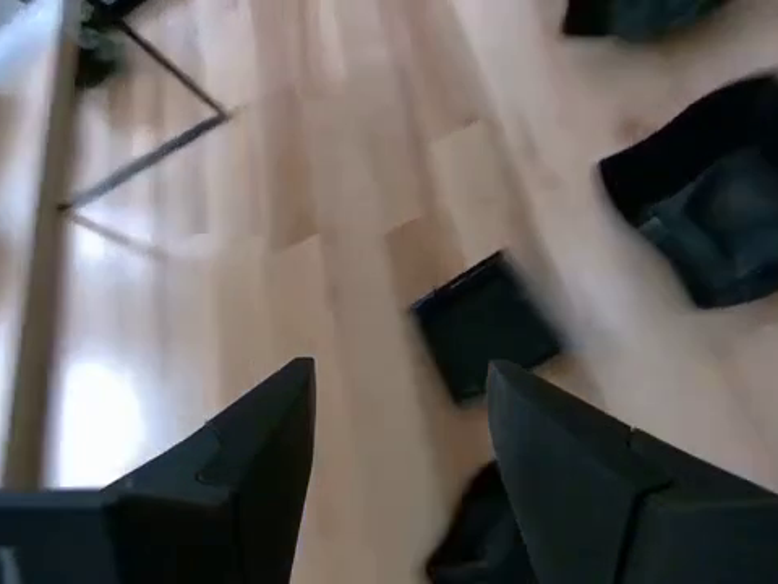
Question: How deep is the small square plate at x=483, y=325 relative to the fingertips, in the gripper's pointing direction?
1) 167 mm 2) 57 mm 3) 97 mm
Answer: 1) 167 mm

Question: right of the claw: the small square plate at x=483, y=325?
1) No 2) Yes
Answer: 2) Yes

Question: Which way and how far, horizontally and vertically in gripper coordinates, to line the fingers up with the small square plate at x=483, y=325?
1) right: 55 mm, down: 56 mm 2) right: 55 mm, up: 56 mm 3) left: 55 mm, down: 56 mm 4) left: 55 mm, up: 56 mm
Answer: 1) right: 55 mm, down: 56 mm

